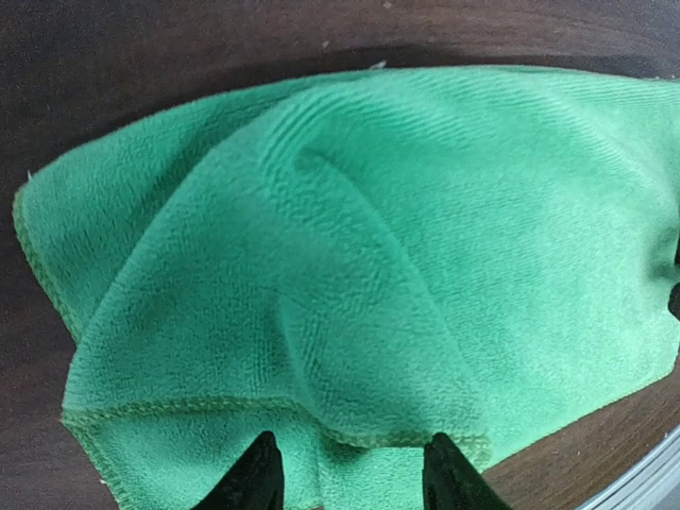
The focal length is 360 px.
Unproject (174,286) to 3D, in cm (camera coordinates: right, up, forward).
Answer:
(-4.5, -0.5, 8.5)

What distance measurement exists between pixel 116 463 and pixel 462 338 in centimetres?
12.8

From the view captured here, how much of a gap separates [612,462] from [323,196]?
266mm

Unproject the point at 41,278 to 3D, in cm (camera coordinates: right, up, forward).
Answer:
(-9.1, -0.4, 7.9)

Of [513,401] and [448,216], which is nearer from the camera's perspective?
[448,216]

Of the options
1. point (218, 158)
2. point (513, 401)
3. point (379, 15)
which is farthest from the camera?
point (513, 401)

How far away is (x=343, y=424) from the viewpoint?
91 millimetres

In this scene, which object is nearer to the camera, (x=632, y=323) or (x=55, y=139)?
(x=55, y=139)

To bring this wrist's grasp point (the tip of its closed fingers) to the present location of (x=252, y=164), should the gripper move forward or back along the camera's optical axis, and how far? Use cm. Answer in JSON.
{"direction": "back", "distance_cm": 2.2}

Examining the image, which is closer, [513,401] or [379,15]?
[379,15]

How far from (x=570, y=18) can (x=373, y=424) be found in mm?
174

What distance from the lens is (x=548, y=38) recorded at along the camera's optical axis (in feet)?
0.36

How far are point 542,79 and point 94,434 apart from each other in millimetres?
188

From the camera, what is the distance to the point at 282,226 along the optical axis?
0.08 m

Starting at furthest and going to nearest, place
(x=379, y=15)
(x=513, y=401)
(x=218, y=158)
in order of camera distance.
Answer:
(x=513, y=401) → (x=379, y=15) → (x=218, y=158)

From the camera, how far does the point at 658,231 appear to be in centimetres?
11.9

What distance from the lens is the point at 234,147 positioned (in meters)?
0.07

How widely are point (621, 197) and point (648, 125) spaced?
1.44 inches

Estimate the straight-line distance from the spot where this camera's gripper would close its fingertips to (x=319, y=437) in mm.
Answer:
18

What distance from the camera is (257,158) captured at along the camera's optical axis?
0.230 ft

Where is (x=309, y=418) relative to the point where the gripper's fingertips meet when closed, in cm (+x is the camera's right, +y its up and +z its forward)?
(-1.3, 0.5, 1.2)

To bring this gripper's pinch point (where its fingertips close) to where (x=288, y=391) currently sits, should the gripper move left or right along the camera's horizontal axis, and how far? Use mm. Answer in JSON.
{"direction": "left", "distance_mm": 19}

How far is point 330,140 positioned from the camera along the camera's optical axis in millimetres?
76

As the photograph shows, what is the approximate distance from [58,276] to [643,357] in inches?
9.59

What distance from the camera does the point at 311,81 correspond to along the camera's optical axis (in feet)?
0.30

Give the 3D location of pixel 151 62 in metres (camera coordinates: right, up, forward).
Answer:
(-0.061, 0.063, 0.087)

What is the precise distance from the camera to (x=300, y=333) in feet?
0.29
